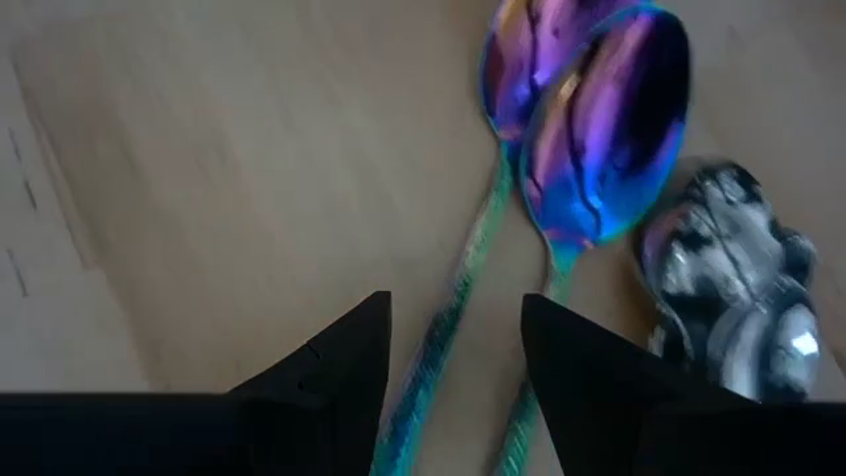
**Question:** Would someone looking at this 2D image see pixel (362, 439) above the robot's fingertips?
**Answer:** no

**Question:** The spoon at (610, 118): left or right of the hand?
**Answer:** right

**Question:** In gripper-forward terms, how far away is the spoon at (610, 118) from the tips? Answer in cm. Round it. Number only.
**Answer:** 2

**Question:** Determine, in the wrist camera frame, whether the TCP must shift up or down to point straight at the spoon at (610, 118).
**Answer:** up

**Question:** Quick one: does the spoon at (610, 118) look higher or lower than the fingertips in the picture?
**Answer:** higher

